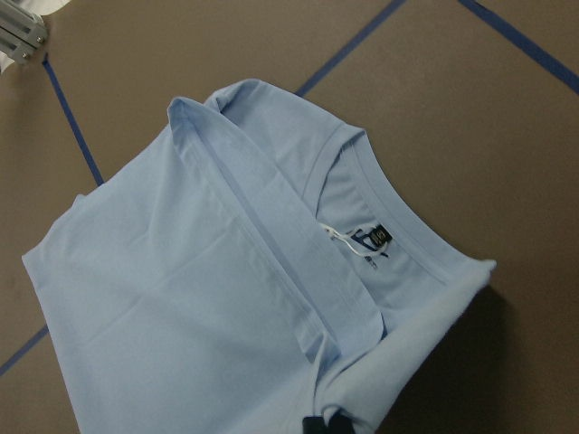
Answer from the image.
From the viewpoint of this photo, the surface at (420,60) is 36 cm away.
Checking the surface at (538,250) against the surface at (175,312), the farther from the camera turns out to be the surface at (175,312).
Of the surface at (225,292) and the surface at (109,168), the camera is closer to the surface at (225,292).
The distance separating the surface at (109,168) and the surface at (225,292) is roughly 22 cm.
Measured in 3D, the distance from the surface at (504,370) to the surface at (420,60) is 25 cm.
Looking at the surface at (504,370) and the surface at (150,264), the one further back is the surface at (150,264).
